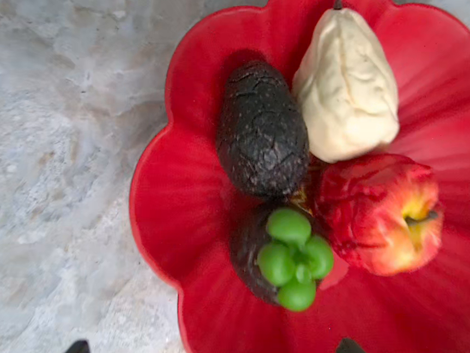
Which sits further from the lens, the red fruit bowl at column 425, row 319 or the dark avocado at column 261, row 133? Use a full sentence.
Looking at the dark avocado at column 261, row 133 and the red fruit bowl at column 425, row 319, the one further back is the red fruit bowl.
